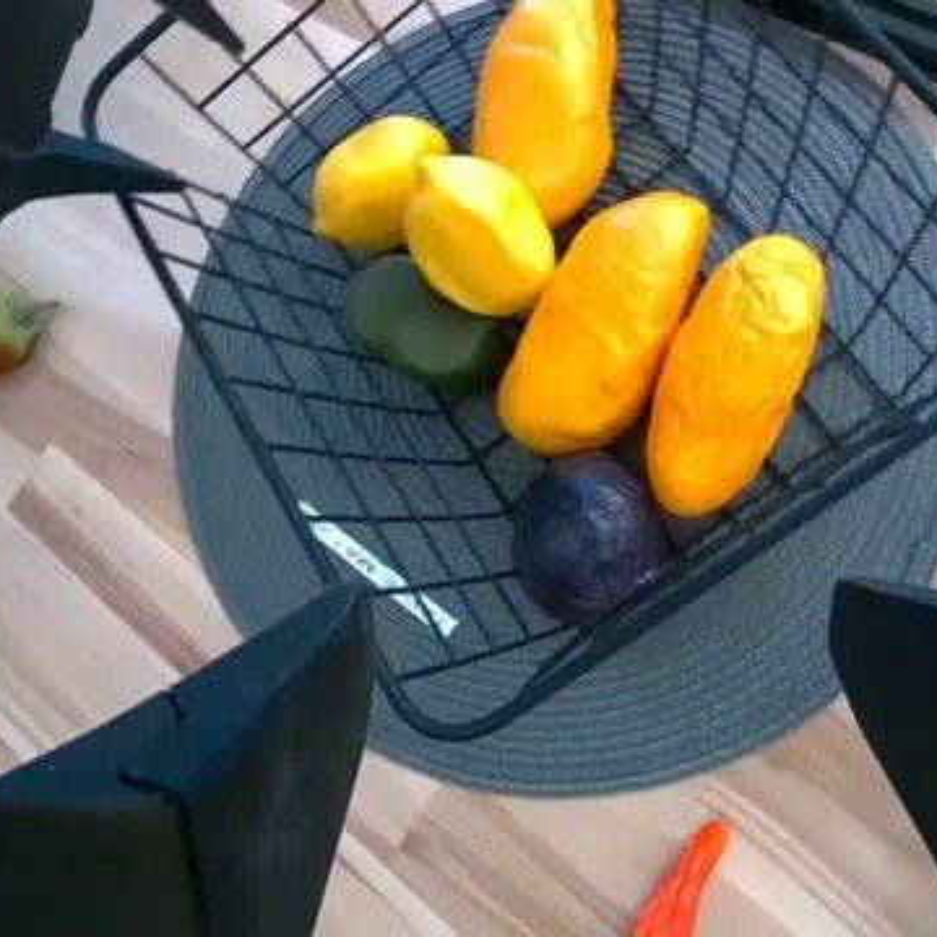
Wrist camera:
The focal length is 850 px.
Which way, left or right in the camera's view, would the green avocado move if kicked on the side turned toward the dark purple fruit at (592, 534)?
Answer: left
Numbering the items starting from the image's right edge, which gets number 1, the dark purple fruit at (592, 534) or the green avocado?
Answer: the dark purple fruit
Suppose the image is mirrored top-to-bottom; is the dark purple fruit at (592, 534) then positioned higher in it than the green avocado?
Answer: yes
